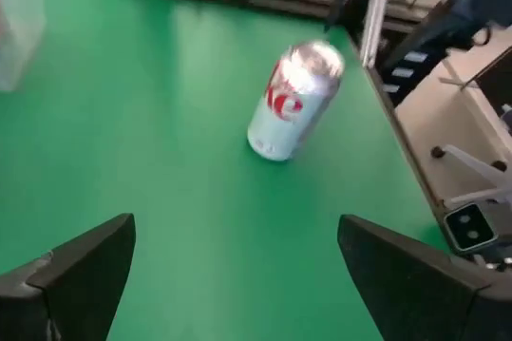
Not the length, the width: how wide is the silver-white metal soda can?
about 65mm
Please, the length of the silver-white metal soda can?
about 137mm
Give me the range from the camera to the silver-white metal soda can.
about 291mm
